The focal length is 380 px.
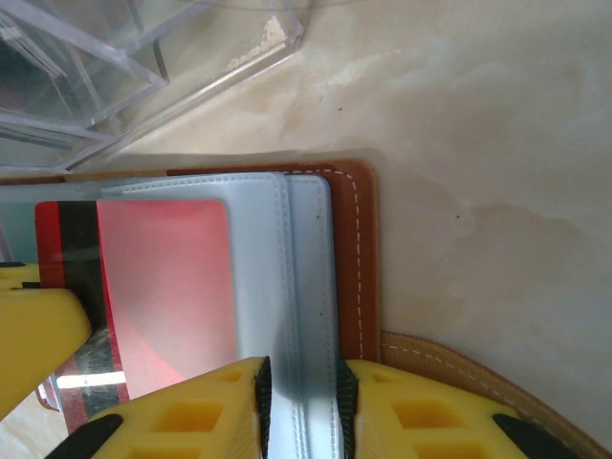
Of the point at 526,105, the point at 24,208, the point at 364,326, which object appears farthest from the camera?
the point at 24,208

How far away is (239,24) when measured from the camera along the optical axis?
8.6cm

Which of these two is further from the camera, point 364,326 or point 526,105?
point 364,326

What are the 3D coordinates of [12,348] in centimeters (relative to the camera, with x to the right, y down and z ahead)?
(-6.7, 2.6, 8.5)

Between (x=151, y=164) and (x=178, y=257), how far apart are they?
32 mm

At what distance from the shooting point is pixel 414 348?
85 millimetres

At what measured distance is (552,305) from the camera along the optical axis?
72 mm

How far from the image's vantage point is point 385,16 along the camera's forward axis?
72mm

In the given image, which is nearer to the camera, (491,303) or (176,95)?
(491,303)

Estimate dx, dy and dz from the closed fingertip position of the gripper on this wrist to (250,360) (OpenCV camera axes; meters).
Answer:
(-0.013, -0.006, -0.007)

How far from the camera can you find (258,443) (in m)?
0.079

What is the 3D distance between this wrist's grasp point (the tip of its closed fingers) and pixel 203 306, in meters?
0.032

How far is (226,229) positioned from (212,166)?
2.0cm

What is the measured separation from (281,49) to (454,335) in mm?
74

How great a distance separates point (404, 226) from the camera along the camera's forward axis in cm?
8.1

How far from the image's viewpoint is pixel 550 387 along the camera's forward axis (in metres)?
0.075

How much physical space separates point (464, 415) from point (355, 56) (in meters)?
0.071

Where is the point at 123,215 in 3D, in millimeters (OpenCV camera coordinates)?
(-48, -5, 98)

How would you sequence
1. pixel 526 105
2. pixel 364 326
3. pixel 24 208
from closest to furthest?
pixel 526 105 → pixel 364 326 → pixel 24 208

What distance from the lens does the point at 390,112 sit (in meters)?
0.076

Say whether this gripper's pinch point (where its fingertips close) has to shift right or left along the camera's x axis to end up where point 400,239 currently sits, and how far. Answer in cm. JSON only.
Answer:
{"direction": "right", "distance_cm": 2.0}

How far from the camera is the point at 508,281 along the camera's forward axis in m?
0.074

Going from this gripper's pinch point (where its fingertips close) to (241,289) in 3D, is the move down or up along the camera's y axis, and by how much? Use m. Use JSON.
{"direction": "up", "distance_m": 0.022}

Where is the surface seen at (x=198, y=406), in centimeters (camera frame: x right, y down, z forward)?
(-2.0, 3.2, 7.0)

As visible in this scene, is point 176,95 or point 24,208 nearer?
point 176,95

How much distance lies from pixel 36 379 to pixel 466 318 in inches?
3.98

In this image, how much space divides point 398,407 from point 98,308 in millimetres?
83
